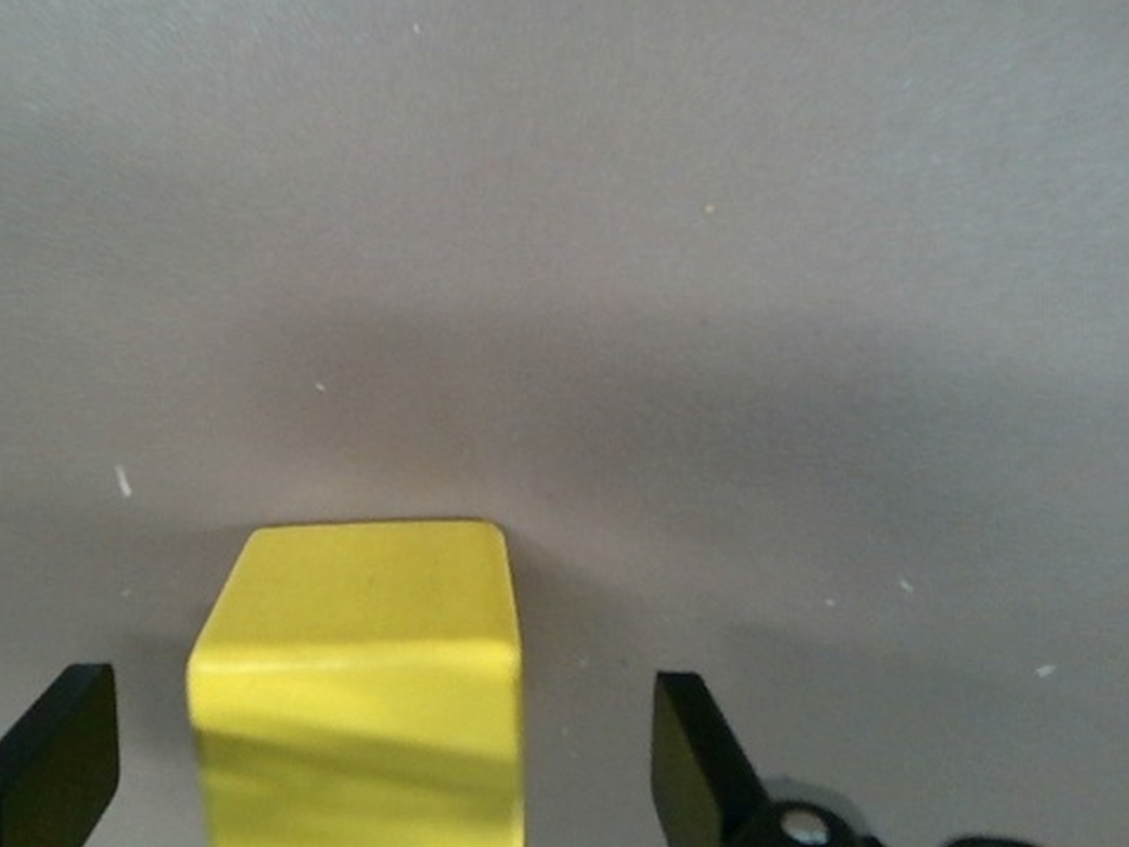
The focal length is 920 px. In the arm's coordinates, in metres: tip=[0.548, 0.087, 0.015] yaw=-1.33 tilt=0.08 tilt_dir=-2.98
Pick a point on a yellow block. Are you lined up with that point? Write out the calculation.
Yellow block: pixel (359, 739)
Where the gripper would land: (393, 693)
Offset right in the image ≈ -0.002 m
Offset up in the image ≈ 0.012 m (as if seen from straight overhead; perspective puts the point's pixel below the landing spot)
Image right, in the arm's axes = (cos(yaw), sin(yaw)) = (cos(-1.33), sin(-1.33)) = (0.238, -0.971)
Image up, in the arm's axes = (-sin(yaw), cos(yaw)) = (0.971, 0.238)
Move = offset right × image right + offset up × image up = -0.002 × (0.238, -0.971) + 0.012 × (0.971, 0.238) = (0.011, 0.005) m
Goal = tip + move = (0.548, 0.087) + (0.011, 0.005) = (0.559, 0.092) m
Length of the move = √(0.011² + 0.005²) = 0.012 m
Lined up (within 0.02 m)? 0.012 < 0.02, so yes
